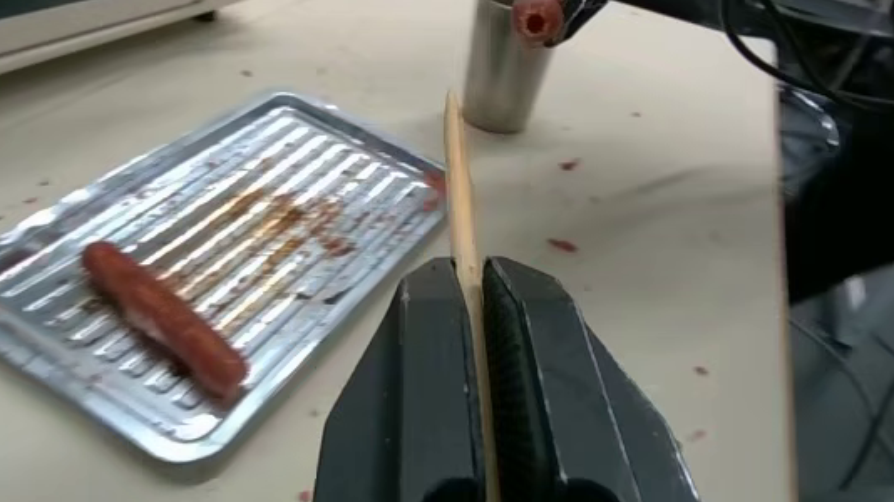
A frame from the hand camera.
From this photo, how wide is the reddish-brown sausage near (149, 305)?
About 0.018 m across.
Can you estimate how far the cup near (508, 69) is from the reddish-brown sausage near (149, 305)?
Roughly 0.263 m.
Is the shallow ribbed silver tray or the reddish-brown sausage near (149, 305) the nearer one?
The reddish-brown sausage, by the look of it.
